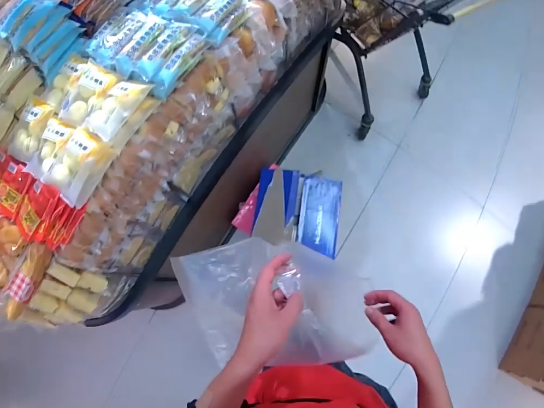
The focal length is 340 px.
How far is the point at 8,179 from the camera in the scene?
0.523 meters

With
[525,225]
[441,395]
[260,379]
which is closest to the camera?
[441,395]

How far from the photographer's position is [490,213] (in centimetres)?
160.0

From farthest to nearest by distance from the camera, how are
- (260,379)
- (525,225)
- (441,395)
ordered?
(525,225)
(260,379)
(441,395)

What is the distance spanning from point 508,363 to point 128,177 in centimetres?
185.6

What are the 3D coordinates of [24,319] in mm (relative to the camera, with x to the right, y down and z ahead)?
(-533, 230, 543)

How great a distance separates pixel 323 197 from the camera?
1.192 meters

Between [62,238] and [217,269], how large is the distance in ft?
1.020

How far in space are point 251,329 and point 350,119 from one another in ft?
4.754

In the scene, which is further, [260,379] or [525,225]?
[525,225]

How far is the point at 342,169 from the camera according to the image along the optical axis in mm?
1673

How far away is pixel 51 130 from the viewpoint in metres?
0.526

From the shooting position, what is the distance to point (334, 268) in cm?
160.6

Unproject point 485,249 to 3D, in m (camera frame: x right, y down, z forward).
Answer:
(1.163, 0.228, 1.553)

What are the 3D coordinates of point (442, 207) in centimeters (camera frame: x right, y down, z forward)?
(91.9, 0.7, 165.0)

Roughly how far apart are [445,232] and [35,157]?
1.770m

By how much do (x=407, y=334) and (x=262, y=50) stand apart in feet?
2.146

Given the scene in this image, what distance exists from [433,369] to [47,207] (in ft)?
2.271

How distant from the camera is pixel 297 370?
22.47 inches

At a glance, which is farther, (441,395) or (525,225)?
(525,225)

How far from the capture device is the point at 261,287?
44.4cm

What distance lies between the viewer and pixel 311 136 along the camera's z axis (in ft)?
5.545
